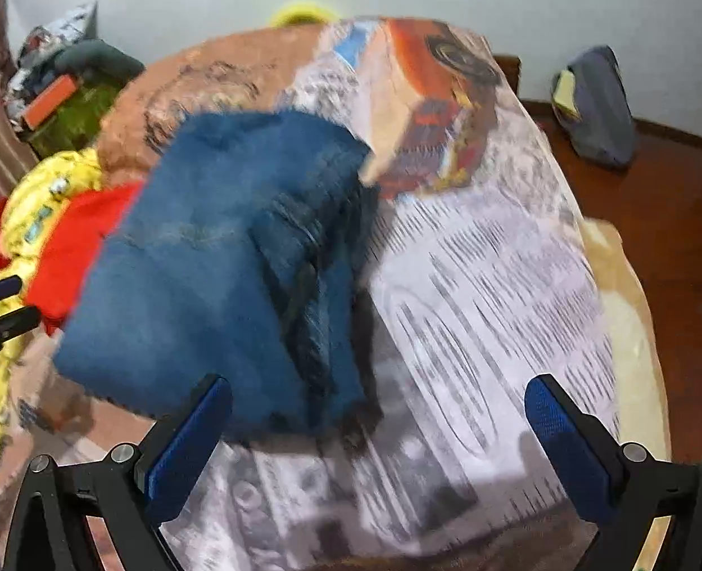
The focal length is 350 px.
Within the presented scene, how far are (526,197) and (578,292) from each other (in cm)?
12.3

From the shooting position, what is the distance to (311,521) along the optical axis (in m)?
0.165

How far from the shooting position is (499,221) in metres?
0.276

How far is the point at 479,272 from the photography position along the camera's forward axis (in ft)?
0.781

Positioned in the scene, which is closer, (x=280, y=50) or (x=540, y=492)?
(x=540, y=492)

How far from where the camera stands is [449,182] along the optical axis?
0.334 metres

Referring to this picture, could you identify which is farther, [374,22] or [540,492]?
[374,22]

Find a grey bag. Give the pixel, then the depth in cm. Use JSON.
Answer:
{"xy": [596, 107], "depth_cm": 89.9}

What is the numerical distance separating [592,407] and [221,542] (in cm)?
23.8

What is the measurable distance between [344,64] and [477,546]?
55.6 centimetres

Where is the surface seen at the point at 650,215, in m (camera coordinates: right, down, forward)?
(1.037, -0.245, 0.858)

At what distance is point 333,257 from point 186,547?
0.688 feet

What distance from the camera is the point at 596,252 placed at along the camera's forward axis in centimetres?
24.6

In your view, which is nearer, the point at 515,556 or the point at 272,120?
the point at 515,556

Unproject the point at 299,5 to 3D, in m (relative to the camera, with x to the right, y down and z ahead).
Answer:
(-0.221, -1.073, 1.005)

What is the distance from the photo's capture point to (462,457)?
0.563ft

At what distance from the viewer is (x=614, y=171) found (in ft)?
3.242

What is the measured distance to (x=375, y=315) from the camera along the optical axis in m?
0.244
